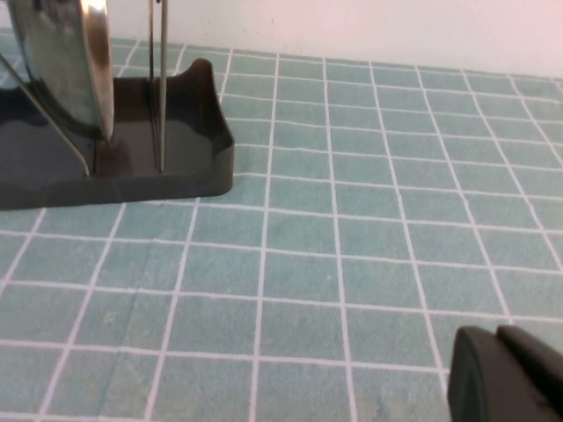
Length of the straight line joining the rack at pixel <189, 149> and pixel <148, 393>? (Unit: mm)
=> ~204mm
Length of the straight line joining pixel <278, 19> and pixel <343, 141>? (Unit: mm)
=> ~177mm
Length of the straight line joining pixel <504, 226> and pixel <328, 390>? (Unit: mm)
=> ~189mm
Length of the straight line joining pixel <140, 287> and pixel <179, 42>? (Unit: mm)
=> ~332mm
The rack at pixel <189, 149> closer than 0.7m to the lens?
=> Yes.
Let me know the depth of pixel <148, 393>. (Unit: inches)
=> Roughly 10in.
